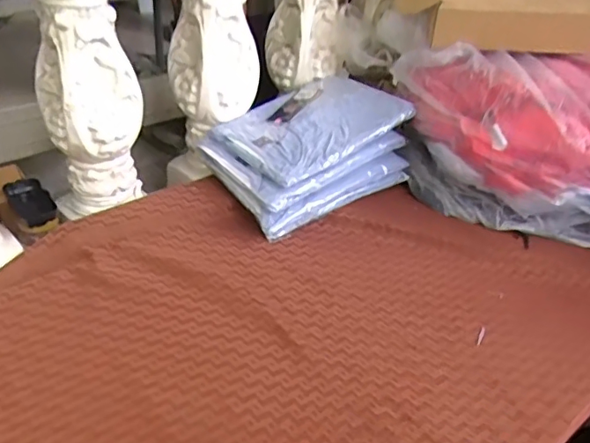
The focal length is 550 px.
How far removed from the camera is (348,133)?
0.814m

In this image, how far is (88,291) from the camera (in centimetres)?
68.3

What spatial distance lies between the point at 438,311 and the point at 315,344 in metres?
0.176

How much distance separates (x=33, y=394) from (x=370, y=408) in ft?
1.139

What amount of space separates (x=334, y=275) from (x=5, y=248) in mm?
450

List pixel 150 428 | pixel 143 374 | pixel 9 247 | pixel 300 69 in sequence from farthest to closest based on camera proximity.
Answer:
pixel 300 69
pixel 9 247
pixel 143 374
pixel 150 428

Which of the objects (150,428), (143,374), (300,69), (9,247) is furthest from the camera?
(300,69)

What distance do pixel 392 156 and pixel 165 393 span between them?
1.615ft

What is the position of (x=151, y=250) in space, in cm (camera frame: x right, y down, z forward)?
(-19.7, 4.0, 75.4)

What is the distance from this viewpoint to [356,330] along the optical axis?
66.9cm

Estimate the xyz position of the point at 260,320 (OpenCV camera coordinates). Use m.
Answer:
(-0.042, 0.119, 0.663)

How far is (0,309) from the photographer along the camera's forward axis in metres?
0.643

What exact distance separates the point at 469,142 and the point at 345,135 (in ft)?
0.582

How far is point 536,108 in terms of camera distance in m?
0.733

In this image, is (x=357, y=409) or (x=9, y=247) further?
(x=9, y=247)

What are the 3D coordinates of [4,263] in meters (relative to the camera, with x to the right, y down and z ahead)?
(-0.388, 0.057, 0.736)

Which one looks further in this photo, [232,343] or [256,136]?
[256,136]

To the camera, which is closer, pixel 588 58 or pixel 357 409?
pixel 357 409

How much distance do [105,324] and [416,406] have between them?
366mm

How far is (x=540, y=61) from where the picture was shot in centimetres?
78.7

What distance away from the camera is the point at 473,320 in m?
0.694

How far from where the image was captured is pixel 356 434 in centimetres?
55.2

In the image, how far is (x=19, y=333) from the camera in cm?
62.4
